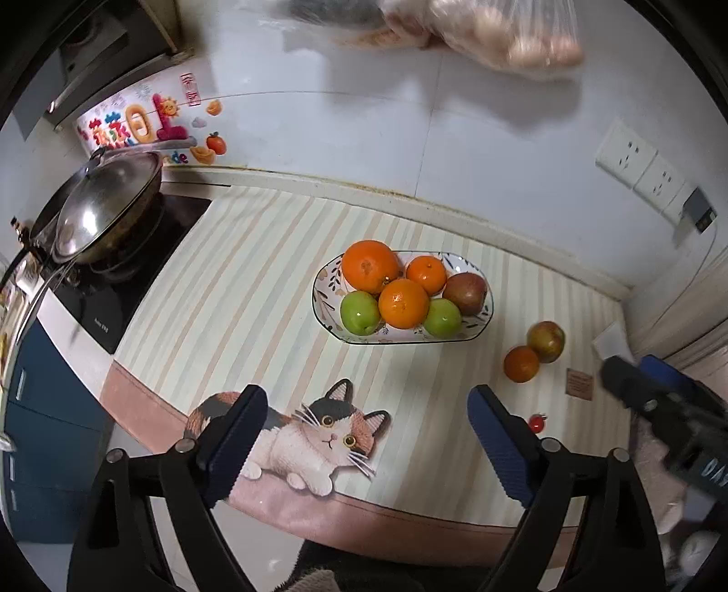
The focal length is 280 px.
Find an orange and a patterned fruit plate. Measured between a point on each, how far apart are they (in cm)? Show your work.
Orange: at (403, 298), depth ≈ 34.2 cm
Patterned fruit plate: at (330, 284), depth ≈ 42.4 cm
Gap across the image ≈ 10.3 cm
Depth gap = 42.4 - 34.2 = 8.2 cm
Straight-line distance = √(gap across the image² + depth gap²) = √(10.3² + 8.2²) = 13.2 cm
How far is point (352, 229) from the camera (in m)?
0.497
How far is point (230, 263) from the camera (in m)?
0.456
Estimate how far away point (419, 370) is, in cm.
38.0
